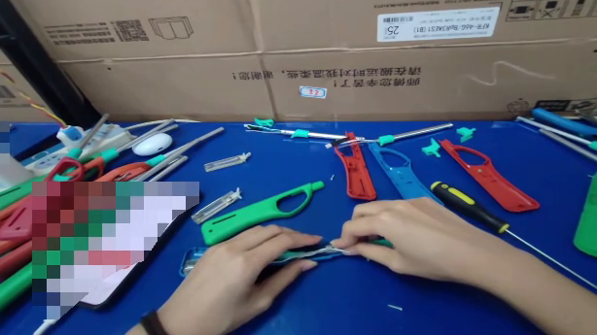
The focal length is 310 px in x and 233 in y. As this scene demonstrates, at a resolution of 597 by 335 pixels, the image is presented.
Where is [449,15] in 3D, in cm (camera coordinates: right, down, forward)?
(18.9, -24.6, 33.1)

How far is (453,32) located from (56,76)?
0.632 m

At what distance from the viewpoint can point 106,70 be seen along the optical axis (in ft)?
1.633

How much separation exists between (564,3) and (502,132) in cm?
23.4

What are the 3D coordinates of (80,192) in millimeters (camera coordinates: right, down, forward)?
(-282, 36, 440)

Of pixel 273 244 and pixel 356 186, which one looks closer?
pixel 273 244

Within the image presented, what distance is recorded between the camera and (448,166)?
0.414 m

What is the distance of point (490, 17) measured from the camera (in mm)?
330

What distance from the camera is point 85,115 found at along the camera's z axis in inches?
23.20

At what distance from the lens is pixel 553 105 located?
1.504ft

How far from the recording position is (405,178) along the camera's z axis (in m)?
0.406

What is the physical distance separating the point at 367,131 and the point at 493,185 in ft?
1.700

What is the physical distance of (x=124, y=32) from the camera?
16.50 inches

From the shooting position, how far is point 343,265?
32.3cm

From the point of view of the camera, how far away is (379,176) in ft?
1.353

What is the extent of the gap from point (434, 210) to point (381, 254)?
0.065 meters

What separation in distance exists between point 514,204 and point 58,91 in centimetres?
70.8

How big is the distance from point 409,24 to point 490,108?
0.769ft

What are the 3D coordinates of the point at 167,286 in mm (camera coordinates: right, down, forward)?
(-118, 135, 337)
